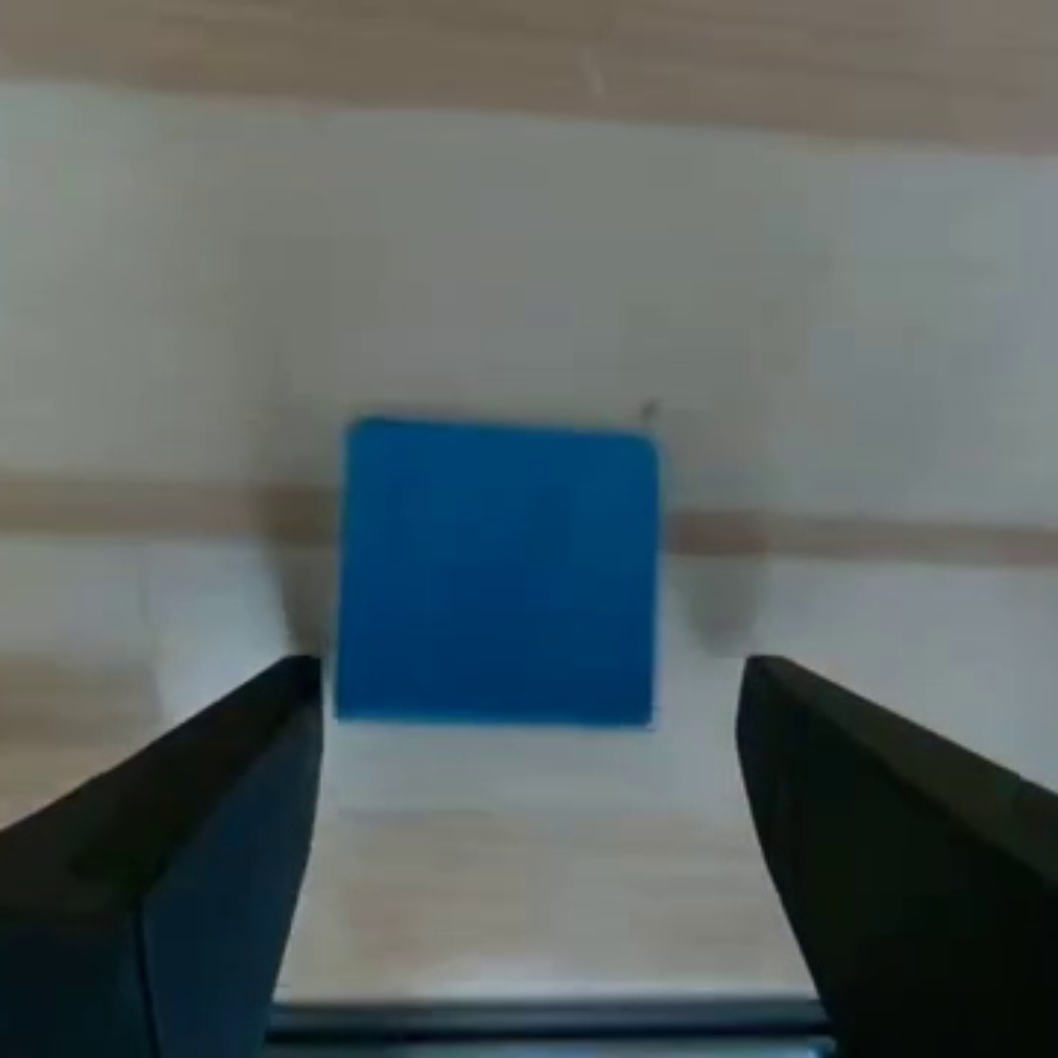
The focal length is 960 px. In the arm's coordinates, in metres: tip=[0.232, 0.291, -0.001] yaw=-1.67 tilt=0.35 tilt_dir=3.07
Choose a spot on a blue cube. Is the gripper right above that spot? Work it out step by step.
Blue cube: at (498, 574)
Going straight down, the gripper lands at: (532, 677)
Offset right in the picture ~ -0.006 m
Offset up in the picture ~ 0.026 m
Picture right, in the arm's axes = (cos(yaw), sin(yaw)) = (cos(-1.67), sin(-1.67)) = (-0.099, -0.995)
Picture up, in the arm's axes = (-sin(yaw), cos(yaw)) = (0.995, -0.099)
Move = offset right * picture right + offset up * picture up = -0.006 * (-0.099, -0.995) + 0.026 * (0.995, -0.099) = (0.026, 0.003) m
New position = tip + move = (0.232, 0.291) + (0.026, 0.003) = (0.258, 0.294) m
Length of the move = sqrt(0.026**2 + 0.003**2) = 0.026 m
Lined up (within 0.02 m)? 0.026 >= 0.02, so no
